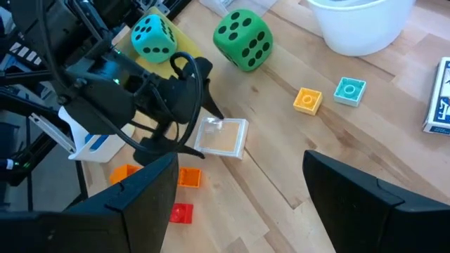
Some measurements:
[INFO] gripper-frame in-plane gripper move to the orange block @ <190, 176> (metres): left 0.069; down 0.167
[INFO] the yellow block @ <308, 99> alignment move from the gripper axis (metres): right 0.117; down 0.030
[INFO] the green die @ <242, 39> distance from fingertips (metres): 0.310
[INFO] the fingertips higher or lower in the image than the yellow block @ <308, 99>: lower
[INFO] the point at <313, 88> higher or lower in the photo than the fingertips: higher
